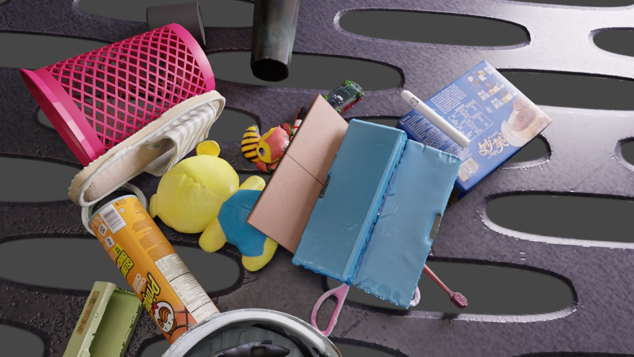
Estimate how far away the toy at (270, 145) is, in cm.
72.6
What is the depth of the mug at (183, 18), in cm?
81.8
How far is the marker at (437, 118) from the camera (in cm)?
70.7
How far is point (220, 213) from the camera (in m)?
0.631
